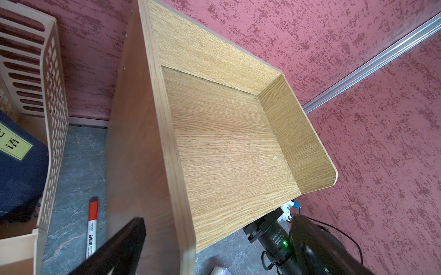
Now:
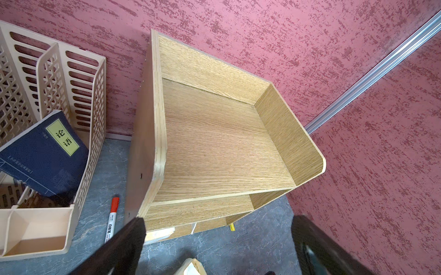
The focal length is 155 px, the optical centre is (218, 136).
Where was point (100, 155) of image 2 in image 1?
[65, 149]
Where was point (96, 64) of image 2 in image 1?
[42, 29]
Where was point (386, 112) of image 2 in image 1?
[377, 105]
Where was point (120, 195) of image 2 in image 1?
[99, 197]
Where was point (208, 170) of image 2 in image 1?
[220, 200]
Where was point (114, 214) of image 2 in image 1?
[93, 222]
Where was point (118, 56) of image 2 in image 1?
[77, 17]
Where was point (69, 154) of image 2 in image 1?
[19, 158]
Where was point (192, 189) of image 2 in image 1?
[206, 233]
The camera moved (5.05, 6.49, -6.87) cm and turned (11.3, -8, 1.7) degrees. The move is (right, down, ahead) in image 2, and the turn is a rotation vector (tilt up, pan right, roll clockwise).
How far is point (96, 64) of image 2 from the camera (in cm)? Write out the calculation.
In image 1: (42, 29)
Lens distortion: small, but non-square pixels can throw off triangulation
Depth by eye ≈ 37.0 cm
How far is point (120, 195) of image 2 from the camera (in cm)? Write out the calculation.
In image 1: (99, 197)
Lens distortion: small
Without the rotation = (99, 197) rotated by (-11.3, 8, -1.7) degrees = (123, 231)
Shift in y = 231 − 195 = 36 px
Pixels from centre = 231 − 136 = 95 px
Depth = (focal length × move down − pixels from centre × move ahead) / shift = (155 × 6.49 − 95 × (-6.87)) / 36 = (1005.95 − (-652.65)) / 36 = 1658.6 / 36 = 46.1 cm
